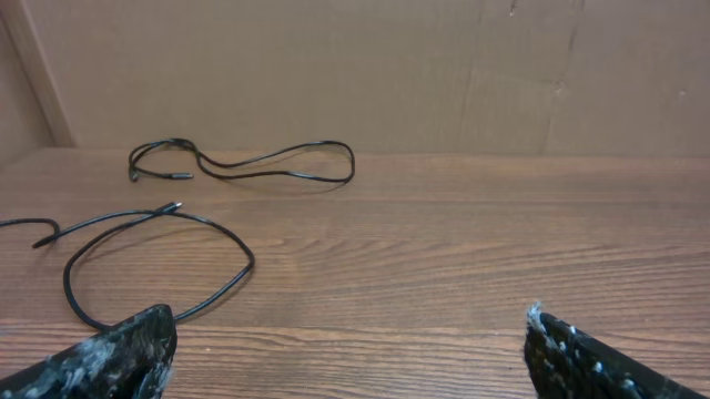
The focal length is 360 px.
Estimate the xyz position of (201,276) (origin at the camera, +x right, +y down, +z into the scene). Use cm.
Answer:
(-15.1, 7.4, 35.0)

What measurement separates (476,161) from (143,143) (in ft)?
1.87

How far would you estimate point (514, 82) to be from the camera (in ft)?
1.83

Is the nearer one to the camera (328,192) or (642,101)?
(328,192)

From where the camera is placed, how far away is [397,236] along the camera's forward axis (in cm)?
40.8

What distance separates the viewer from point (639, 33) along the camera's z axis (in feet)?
1.71

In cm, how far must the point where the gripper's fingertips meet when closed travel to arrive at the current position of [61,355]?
6.1

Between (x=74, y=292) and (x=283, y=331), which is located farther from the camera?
(x=74, y=292)

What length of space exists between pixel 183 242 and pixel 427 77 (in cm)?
41.6

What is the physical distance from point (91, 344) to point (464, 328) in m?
0.28

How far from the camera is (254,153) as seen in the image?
0.60 m

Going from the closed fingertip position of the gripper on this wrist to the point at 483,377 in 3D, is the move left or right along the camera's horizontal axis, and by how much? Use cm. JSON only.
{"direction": "right", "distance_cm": 9.4}

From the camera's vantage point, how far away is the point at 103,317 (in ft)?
1.00

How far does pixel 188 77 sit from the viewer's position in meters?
0.56

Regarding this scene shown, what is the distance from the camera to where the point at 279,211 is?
0.45 m

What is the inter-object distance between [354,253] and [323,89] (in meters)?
0.30

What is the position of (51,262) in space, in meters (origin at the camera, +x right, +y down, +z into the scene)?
(-0.312, 0.064, 0.366)

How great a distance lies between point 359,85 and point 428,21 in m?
0.14

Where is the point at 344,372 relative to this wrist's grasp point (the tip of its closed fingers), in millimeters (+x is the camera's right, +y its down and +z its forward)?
(-7, 93, 168)

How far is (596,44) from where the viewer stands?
0.53m

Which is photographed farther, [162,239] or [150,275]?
[162,239]

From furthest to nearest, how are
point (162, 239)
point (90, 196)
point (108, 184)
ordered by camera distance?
point (108, 184), point (90, 196), point (162, 239)

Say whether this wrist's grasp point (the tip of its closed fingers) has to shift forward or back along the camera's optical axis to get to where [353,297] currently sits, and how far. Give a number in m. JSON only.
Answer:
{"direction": "forward", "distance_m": 0.233}

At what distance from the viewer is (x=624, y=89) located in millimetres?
561

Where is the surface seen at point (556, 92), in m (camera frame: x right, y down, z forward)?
(0.317, -0.171, 0.566)

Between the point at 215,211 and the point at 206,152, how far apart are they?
0.657ft

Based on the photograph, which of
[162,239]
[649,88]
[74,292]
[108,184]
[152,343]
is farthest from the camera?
[649,88]
